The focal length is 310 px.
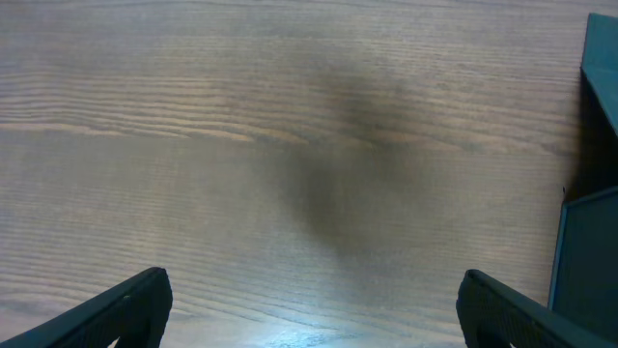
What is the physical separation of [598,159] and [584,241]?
114 millimetres

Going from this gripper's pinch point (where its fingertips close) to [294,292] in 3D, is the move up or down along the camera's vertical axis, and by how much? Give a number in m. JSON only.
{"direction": "down", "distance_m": 0.077}

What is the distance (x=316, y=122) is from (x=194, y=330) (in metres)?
0.240

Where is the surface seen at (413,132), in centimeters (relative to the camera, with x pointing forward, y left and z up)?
(33.5, -10.9, 4.5)

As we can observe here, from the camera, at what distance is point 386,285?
0.289 meters

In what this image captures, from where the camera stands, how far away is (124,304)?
73mm

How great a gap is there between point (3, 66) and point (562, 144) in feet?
2.233

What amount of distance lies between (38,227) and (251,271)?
242 millimetres

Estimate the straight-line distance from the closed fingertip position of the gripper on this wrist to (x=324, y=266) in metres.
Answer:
0.211

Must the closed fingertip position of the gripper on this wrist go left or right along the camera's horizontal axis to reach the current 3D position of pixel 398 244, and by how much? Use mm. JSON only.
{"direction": "right", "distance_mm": 84}

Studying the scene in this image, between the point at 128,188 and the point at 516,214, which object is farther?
the point at 128,188

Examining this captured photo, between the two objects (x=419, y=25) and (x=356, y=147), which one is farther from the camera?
(x=419, y=25)

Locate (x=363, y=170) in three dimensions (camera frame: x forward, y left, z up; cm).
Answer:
(32.6, -5.3, 0.4)

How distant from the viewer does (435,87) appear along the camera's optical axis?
35.0cm

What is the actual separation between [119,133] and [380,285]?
1.096 ft

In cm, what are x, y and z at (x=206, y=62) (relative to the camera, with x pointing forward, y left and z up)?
(38.7, 13.1, 13.9)

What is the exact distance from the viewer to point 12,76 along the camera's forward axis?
15.96 inches

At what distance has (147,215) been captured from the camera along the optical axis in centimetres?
32.9

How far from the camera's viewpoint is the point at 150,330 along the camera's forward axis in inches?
3.36

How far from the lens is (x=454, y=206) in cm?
30.7

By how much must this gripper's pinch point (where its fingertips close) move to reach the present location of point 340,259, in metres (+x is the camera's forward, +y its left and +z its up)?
(0.204, -0.028, -0.047)

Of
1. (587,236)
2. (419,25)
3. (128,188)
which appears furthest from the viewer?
(419,25)

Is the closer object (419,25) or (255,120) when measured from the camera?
(255,120)

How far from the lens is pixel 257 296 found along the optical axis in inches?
11.62

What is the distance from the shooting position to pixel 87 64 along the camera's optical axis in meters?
0.402

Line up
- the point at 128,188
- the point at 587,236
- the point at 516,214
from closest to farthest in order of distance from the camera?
the point at 587,236 → the point at 516,214 → the point at 128,188
